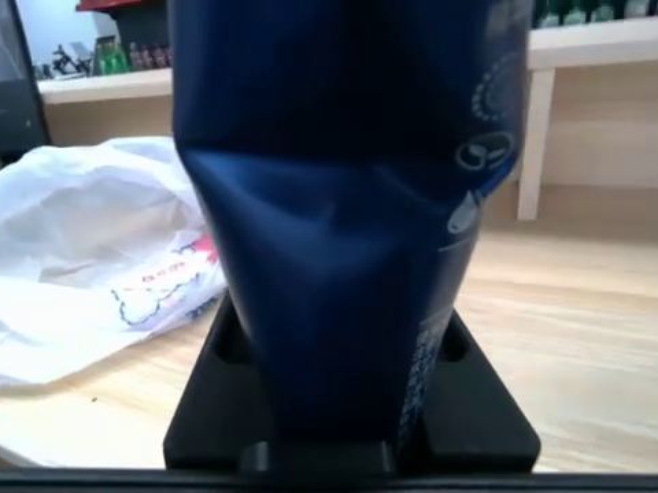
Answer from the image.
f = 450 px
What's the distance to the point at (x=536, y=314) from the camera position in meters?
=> 0.375 m.
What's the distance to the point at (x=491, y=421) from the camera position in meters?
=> 0.072 m.
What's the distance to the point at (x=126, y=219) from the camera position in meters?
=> 0.575 m.
